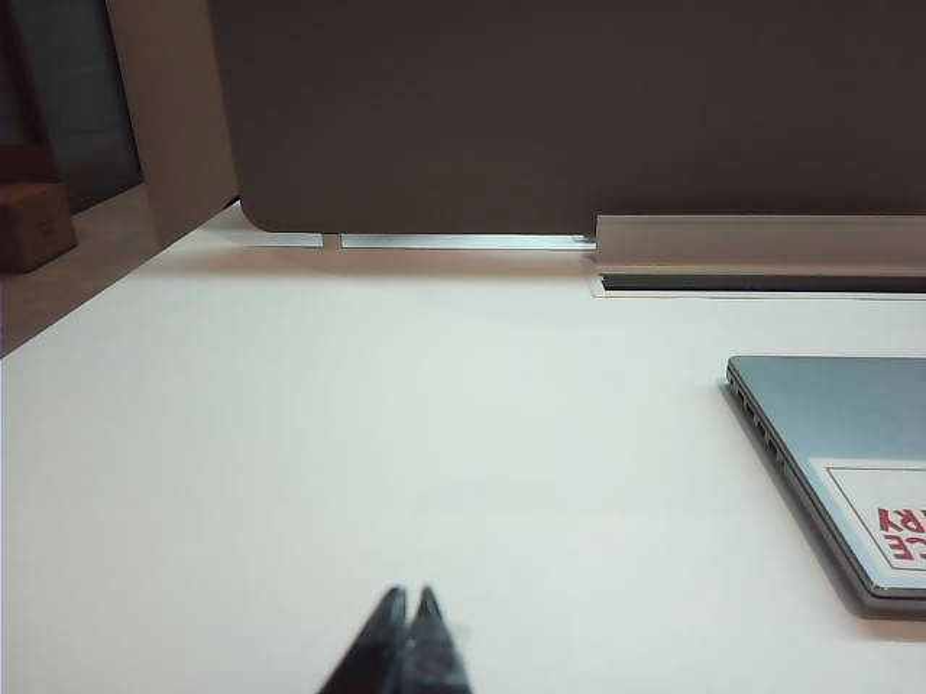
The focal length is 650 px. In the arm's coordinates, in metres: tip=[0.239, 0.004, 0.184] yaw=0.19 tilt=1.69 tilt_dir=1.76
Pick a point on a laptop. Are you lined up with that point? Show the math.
Laptop: pixel (837, 420)
Where the gripper would land if lowered vertically: below the picture
Gap right in the picture ≈ 0.228 m
Gap up in the picture ≈ 0.292 m
Picture right, in the arm's axes = (cos(yaw), sin(yaw)) = (cos(0.19), sin(0.19)) = (0.982, 0.189)
Picture up, in the arm's axes = (-sin(yaw), cos(yaw)) = (-0.189, 0.982)
Move = gap right · picture right + gap up · picture up = 0.228 · (0.982, 0.189) + 0.292 · (-0.189, 0.982) = (0.169, 0.330) m
Target = tip + move = (0.239, 0.004) + (0.169, 0.330) = (0.408, 0.334) m
Length of the move = √(0.169² + 0.330²) = 0.371 m
Lined up (within 0.02 m)? 0.371 ≥ 0.02, so no
